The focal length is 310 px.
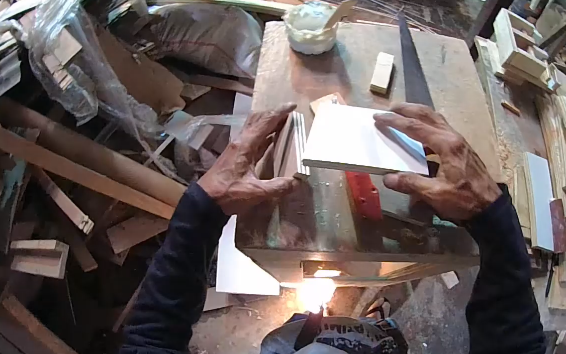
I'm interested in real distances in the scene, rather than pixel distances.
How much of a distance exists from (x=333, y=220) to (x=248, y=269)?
0.877 metres

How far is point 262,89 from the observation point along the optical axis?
473 millimetres

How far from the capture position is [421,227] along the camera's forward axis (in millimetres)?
366

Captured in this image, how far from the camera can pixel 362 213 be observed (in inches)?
14.07

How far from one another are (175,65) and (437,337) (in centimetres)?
190.3

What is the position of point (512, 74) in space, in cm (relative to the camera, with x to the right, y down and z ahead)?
(52.1, -26.3, 53.3)

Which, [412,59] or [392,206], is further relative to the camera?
[412,59]

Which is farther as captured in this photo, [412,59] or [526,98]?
[526,98]

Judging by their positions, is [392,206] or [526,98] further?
[526,98]

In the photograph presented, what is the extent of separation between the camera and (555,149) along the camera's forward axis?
1.477 ft

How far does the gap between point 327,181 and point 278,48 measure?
26.5cm

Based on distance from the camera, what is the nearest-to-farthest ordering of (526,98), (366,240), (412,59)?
(366,240) → (412,59) → (526,98)

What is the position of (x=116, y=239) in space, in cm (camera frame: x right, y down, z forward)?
(-74.5, 25.4, 119.2)

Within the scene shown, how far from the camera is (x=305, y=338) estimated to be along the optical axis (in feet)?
1.394

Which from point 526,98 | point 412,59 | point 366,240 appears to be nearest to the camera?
point 366,240

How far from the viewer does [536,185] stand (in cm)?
42.9

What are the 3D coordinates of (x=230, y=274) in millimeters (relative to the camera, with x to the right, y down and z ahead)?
(-215, 384, 1172)

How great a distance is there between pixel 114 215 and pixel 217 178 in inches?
44.17

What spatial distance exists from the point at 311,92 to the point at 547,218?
1.625 feet

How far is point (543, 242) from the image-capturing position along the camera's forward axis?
15.72 inches

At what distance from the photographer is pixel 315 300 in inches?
48.97

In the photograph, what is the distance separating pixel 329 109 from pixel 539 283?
1.631 ft

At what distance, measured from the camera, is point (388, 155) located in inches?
11.88
